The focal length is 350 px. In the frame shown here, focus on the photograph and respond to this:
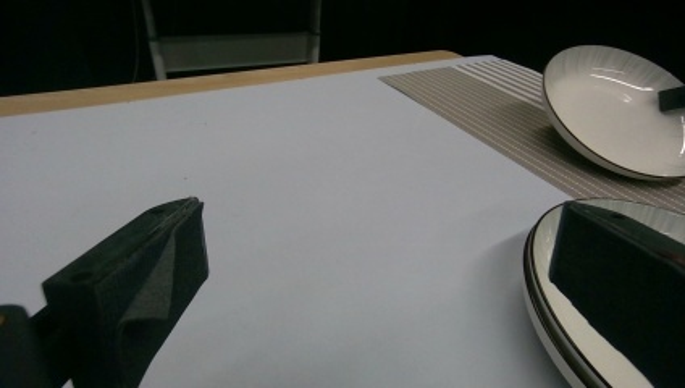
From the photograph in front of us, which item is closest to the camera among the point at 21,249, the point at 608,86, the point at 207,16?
the point at 21,249

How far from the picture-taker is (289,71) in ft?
1.69

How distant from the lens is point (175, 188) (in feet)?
0.86

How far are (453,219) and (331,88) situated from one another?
254 mm

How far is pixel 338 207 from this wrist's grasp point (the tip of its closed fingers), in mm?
154

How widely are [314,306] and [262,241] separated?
60 millimetres

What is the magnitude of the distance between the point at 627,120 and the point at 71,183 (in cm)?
53.5

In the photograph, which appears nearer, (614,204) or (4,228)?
(4,228)

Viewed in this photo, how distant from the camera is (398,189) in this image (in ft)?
0.96

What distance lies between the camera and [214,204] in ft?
0.83

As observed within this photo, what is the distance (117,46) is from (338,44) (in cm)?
101.2

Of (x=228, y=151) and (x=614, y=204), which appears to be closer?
(x=614, y=204)

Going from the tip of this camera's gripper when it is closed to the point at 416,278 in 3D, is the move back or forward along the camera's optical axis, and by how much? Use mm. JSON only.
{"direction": "forward", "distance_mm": 107}

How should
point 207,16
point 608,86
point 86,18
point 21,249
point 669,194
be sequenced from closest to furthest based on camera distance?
1. point 21,249
2. point 669,194
3. point 608,86
4. point 86,18
5. point 207,16

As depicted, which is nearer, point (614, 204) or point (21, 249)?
point (21, 249)

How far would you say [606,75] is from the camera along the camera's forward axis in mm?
408

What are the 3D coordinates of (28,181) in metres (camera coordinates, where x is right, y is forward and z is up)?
(-0.227, 0.251, 0.009)

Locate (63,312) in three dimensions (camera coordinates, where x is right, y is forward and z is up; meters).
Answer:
(-0.042, 0.052, -0.018)

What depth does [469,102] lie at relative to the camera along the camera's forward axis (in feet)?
1.48

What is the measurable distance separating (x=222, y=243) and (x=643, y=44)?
2.818ft

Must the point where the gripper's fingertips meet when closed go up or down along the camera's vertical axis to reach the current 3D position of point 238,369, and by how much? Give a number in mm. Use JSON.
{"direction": "down", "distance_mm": 75}

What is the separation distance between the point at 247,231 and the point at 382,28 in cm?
162.7

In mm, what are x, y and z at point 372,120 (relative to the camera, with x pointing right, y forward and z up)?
(33, 388, 82)

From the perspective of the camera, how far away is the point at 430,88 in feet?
1.57

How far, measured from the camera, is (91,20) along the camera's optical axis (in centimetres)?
130.5

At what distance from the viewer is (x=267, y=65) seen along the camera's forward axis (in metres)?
1.73

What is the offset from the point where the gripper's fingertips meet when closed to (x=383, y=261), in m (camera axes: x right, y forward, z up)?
(0.017, 0.115, -0.036)
